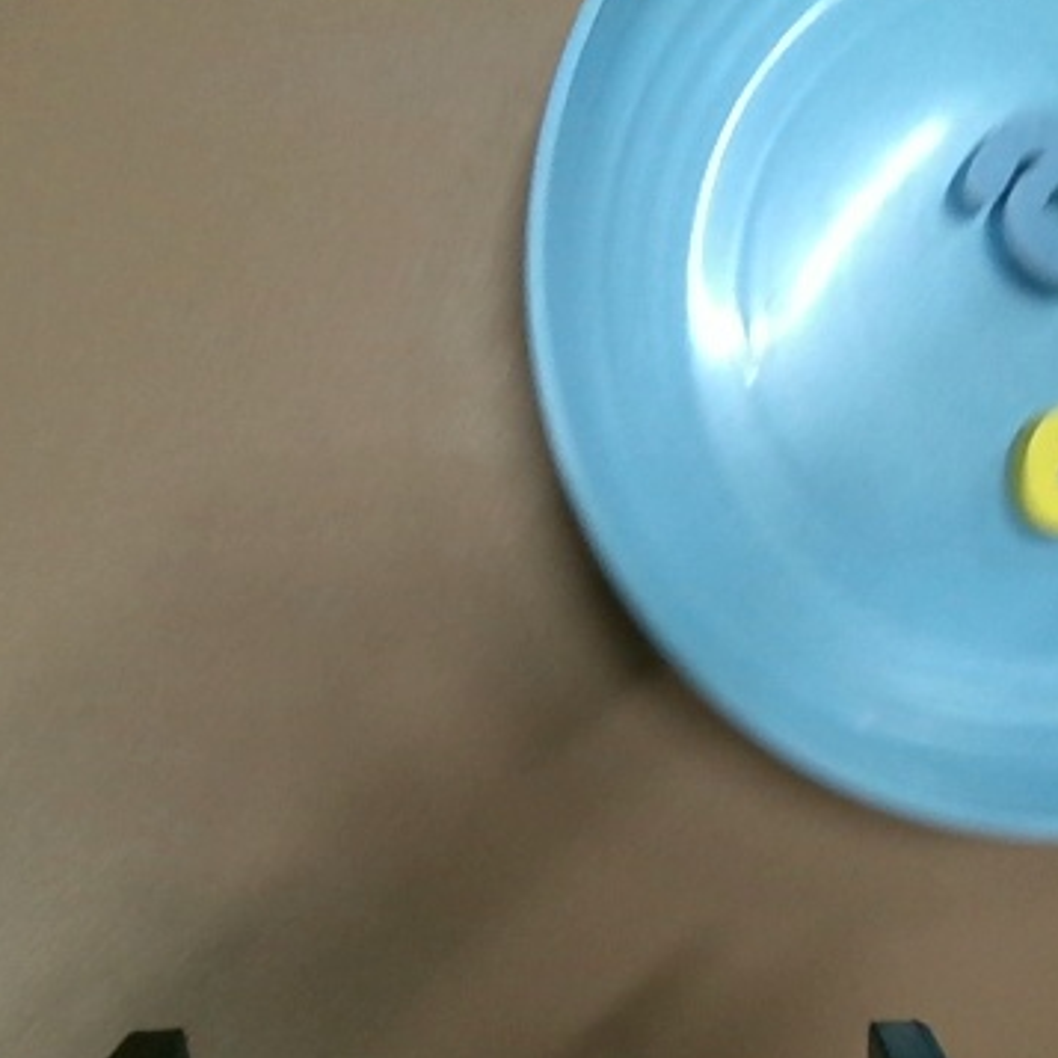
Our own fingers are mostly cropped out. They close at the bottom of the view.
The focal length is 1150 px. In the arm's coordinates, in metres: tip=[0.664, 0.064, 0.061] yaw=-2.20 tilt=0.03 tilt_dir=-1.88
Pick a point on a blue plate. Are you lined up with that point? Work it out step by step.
Blue plate: pixel (843, 680)
Where the gripper would land: (541, 890)
Gap right in the image ≈ 0.058 m
Gap up in the image ≈ 0.043 m
Image right, in the arm's axes = (cos(yaw), sin(yaw)) = (cos(-2.20), sin(-2.20)) = (-0.589, -0.808)
Image up, in the arm's axes = (-sin(yaw), cos(yaw)) = (0.808, -0.589)
Move = gap right · image right + gap up · image up = 0.058 · (-0.589, -0.808) + 0.043 · (0.808, -0.589) = (0.001, -0.072) m
Goal = tip + move = (0.664, 0.064) + (0.001, -0.072) = (0.665, -0.008) m
Distance to move = √(0.001² + (-0.072)²) = 0.072 m
Lined up (within 0.02 m)? 0.072 ≥ 0.02, so no
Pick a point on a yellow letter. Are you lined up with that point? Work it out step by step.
Yellow letter: pixel (1041, 472)
Where the gripper would land: (541, 890)
Gap right in the image ≈ 0.094 m
Gap up in the image ≈ 0.081 m
Image right, in the arm's axes = (cos(yaw), sin(yaw)) = (cos(-2.20), sin(-2.20)) = (-0.589, -0.808)
Image up, in the arm's axes = (-sin(yaw), cos(yaw)) = (0.808, -0.589)
Move = gap right · image right + gap up · image up = 0.094 · (-0.589, -0.808) + 0.081 · (0.808, -0.589) = (0.010, -0.124) m
Goal = tip + move = (0.664, 0.064) + (0.010, -0.124) = (0.674, -0.060) m
Distance to move = √(0.010² + (-0.124)²) = 0.124 m
Lined up (within 0.02 m)? 0.124 ≥ 0.02, so no
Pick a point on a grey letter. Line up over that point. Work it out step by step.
Grey letter: pixel (1047, 203)
Where the gripper would land: (541, 890)
Gap right in the image ≈ 0.096 m
Gap up in the image ≈ 0.130 m
Image right, in the arm's axes = (cos(yaw), sin(yaw)) = (cos(-2.20), sin(-2.20)) = (-0.589, -0.808)
Image up, in the arm's axes = (-sin(yaw), cos(yaw)) = (0.808, -0.589)
Move = gap right · image right + gap up · image up = 0.096 · (-0.589, -0.808) + 0.130 · (0.808, -0.589) = (0.048, -0.154) m
Goal = tip + move = (0.664, 0.064) + (0.048, -0.154) = (0.712, -0.090) m
Distance to move = √(0.048² + (-0.154)²) = 0.161 m
Lined up before the move (within 0.02 m)? 0.161 ≥ 0.02, so no
